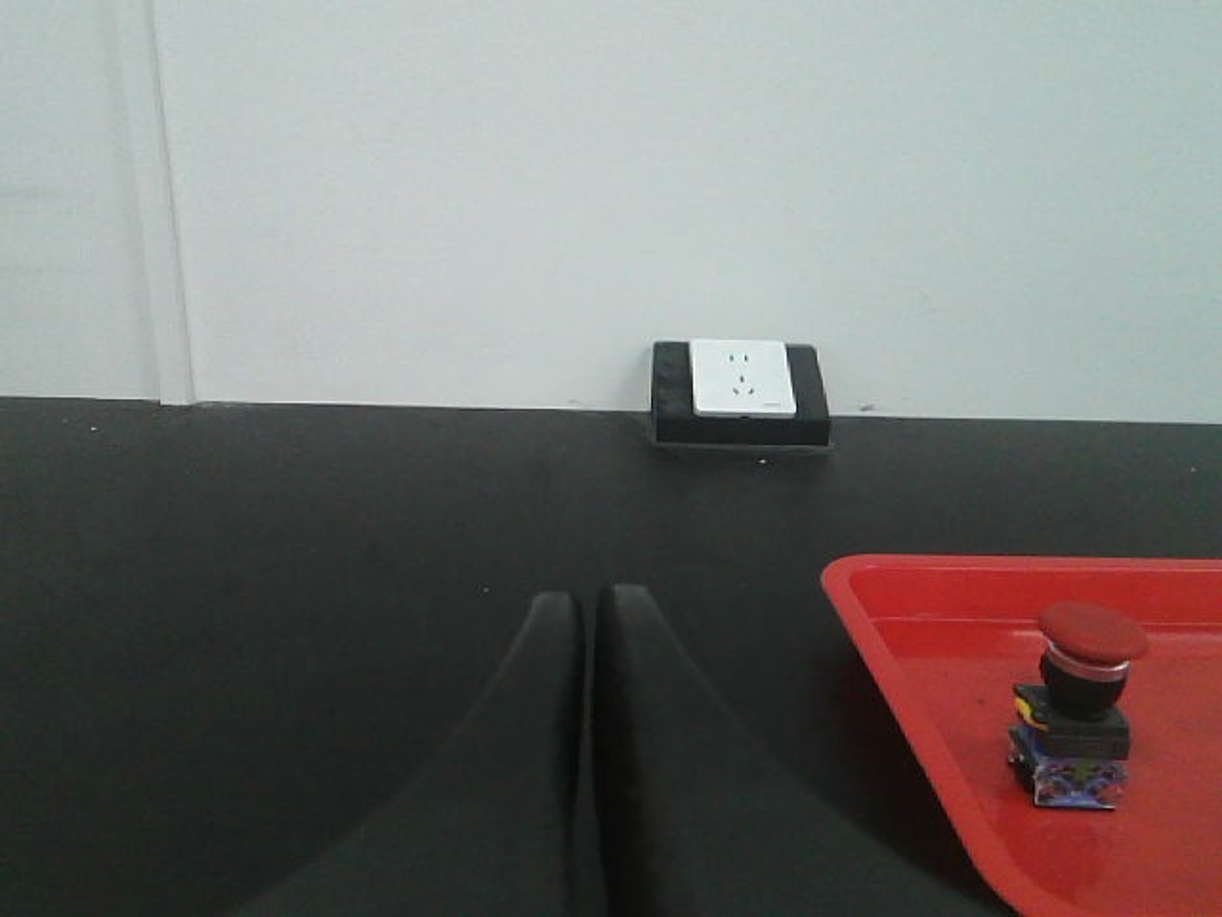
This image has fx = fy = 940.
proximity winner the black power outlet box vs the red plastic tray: red plastic tray
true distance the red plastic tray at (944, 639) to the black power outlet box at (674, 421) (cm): 33
